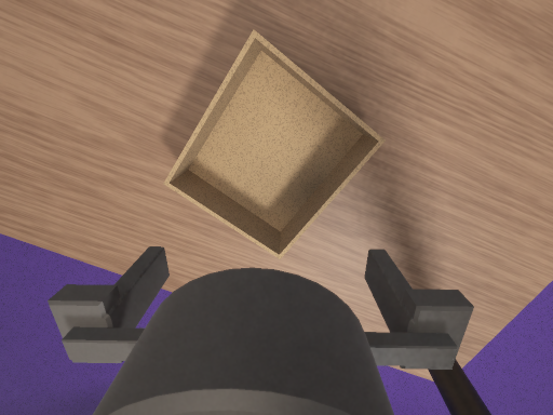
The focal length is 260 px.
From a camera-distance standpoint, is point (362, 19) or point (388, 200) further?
point (388, 200)

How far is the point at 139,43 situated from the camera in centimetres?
31.9

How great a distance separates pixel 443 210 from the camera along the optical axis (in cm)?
38.5

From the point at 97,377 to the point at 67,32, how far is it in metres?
1.97

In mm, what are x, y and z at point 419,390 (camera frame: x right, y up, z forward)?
(833, -1066, 1513)

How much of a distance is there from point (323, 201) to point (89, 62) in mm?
344

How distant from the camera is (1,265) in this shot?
128.8 centimetres

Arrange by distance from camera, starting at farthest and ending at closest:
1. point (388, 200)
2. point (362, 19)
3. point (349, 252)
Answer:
point (349, 252) > point (388, 200) > point (362, 19)

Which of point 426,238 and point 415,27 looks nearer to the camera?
point 415,27

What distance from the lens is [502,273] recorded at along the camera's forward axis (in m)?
0.42

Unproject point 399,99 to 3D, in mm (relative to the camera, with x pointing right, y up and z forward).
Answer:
(156, 137, 331)

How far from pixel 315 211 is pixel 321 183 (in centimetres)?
6.5

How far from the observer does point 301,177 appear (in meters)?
0.37

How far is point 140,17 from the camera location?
1.012ft

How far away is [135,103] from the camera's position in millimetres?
345

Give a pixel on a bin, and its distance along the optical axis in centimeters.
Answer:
(271,149), 35.8 centimeters

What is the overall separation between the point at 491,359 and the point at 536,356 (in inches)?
8.64

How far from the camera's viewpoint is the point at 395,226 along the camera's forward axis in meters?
0.40
